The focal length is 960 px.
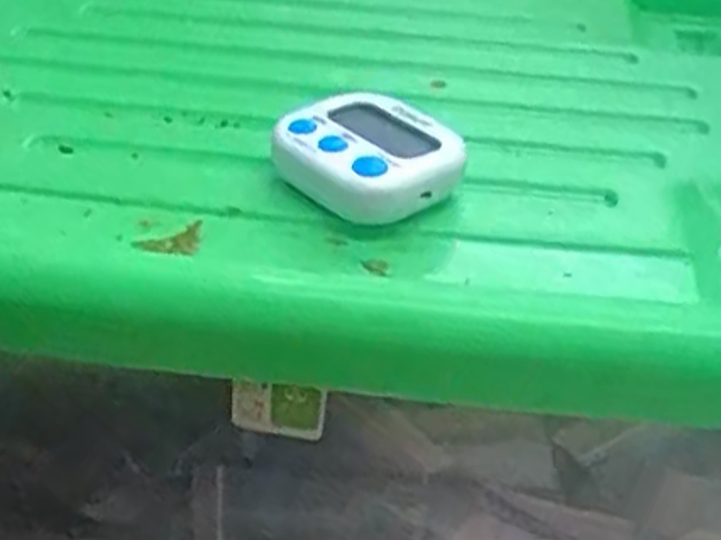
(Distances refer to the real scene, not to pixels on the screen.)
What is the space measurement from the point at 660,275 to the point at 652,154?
0.285 ft

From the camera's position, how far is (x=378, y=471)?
0.382m

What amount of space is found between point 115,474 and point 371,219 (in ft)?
0.536

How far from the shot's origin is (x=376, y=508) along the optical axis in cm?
39.6

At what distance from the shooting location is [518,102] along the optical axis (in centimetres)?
44.8

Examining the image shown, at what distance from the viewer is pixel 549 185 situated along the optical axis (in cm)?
38.8

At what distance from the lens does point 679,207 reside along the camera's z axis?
0.375 m

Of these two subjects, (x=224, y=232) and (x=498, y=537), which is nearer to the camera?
(x=224, y=232)

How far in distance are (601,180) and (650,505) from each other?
0.424 feet

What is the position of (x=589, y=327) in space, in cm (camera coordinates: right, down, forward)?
(7.4, 1.9, 31.2)

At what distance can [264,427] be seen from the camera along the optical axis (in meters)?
0.368

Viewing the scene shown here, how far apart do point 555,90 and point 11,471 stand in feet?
0.994

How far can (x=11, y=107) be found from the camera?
41.6 centimetres

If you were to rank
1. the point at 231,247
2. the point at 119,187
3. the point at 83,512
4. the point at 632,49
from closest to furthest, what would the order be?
the point at 231,247
the point at 119,187
the point at 83,512
the point at 632,49

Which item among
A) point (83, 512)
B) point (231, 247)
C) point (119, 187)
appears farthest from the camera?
point (83, 512)

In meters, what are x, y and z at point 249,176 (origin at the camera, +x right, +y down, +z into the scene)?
(-0.043, -0.036, 0.377)

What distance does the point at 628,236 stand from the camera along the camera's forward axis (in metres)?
0.357

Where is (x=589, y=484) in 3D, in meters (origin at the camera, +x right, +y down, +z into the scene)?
(0.087, 0.082, 0.367)

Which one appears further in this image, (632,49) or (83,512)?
(632,49)

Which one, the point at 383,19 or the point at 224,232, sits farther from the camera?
the point at 383,19

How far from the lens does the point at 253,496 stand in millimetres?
403

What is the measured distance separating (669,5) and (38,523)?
0.448m

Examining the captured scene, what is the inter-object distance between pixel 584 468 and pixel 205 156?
19.3cm
